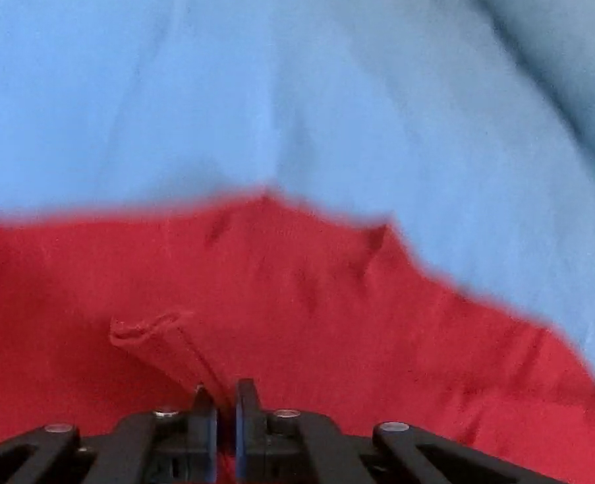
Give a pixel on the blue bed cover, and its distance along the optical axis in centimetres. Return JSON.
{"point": [170, 55], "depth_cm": 34.6}

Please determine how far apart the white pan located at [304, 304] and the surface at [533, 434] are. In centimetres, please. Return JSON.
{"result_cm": null}

